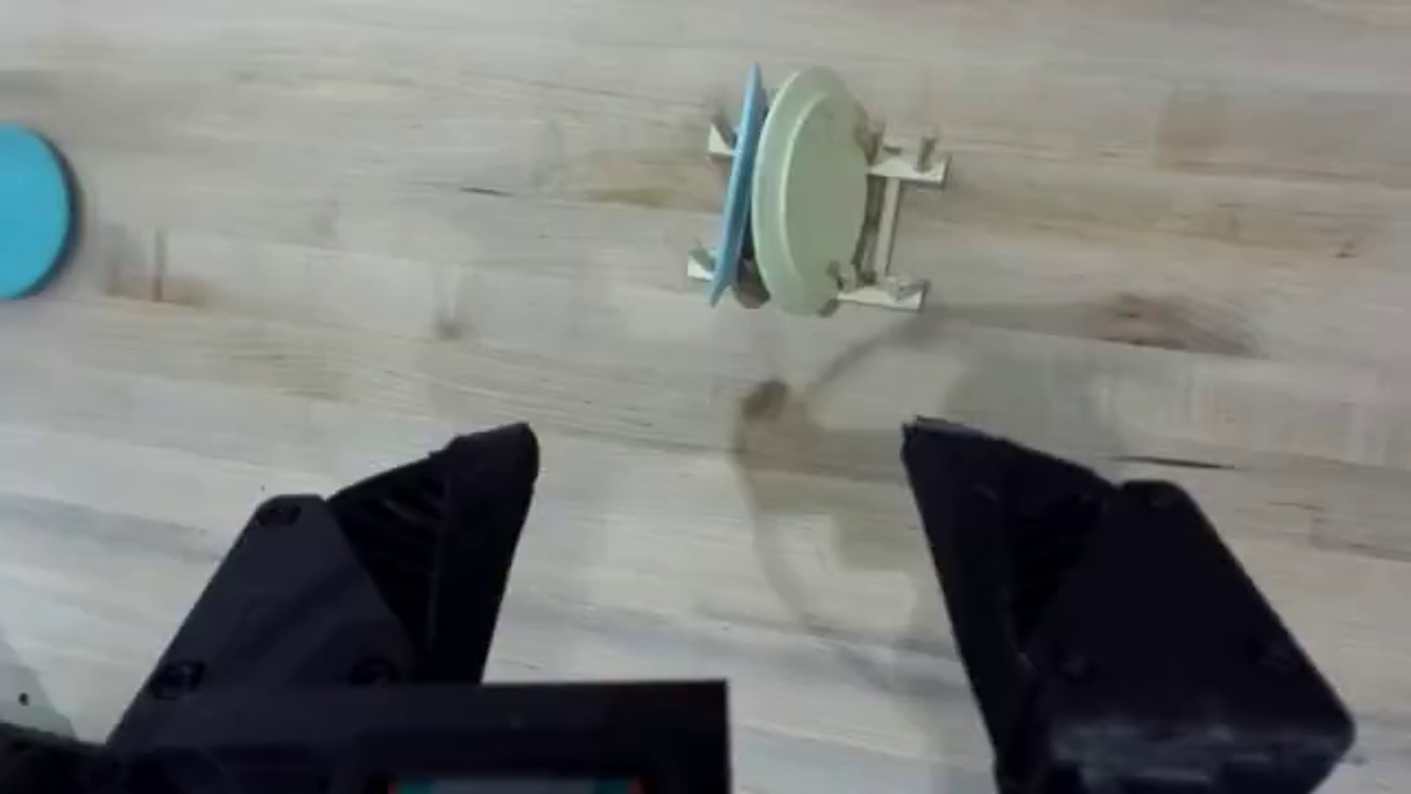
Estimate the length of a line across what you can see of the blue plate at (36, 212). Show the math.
Physical size ≈ 9.7 cm
Edges: (35, 135), (35, 287)
Apparent size = 287 − 135 = 152 px
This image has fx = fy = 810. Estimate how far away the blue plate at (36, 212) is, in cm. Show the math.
Depth = focal length × physical size ÷ apparent size = 810 × 9.7 ÷ 152 = 51.7 cm
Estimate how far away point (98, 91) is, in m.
0.515
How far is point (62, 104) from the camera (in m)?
0.519
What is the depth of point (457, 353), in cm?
47.7
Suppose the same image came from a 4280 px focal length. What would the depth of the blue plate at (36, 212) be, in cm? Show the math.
Depth = focal length × physical size ÷ apparent size = 4280 × 9.7 ÷ 152 = 273.1 cm
